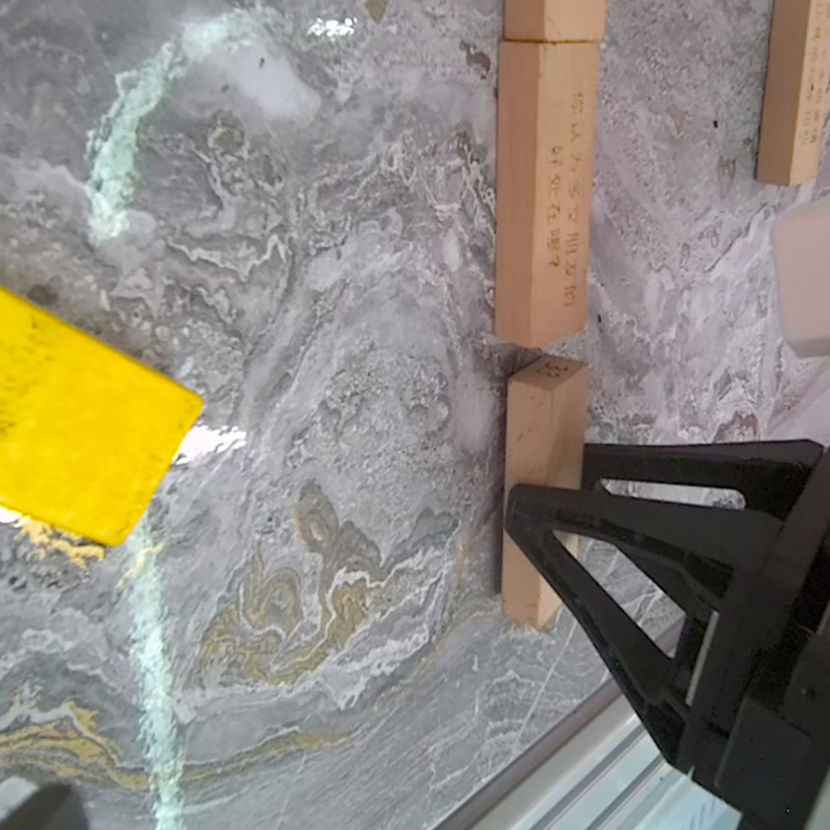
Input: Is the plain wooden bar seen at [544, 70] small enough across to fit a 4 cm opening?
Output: Yes.
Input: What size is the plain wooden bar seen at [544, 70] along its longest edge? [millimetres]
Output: 74
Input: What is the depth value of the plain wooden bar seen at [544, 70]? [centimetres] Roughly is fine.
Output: 21
